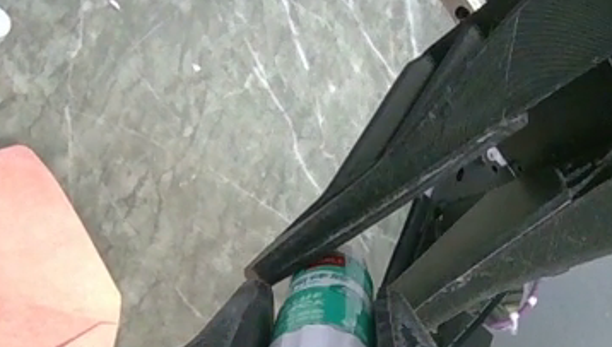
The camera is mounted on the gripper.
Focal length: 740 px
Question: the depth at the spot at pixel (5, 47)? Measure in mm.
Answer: 454 millimetres.

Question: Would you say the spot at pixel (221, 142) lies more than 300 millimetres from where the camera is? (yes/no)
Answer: Yes.

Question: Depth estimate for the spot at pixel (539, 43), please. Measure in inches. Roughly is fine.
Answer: 5 inches.

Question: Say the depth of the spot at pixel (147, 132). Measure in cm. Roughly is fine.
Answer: 50 centimetres.

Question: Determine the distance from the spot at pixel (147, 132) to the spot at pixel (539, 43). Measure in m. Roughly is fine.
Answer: 0.39 metres.

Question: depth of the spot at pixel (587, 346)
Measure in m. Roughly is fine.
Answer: 0.72 metres.

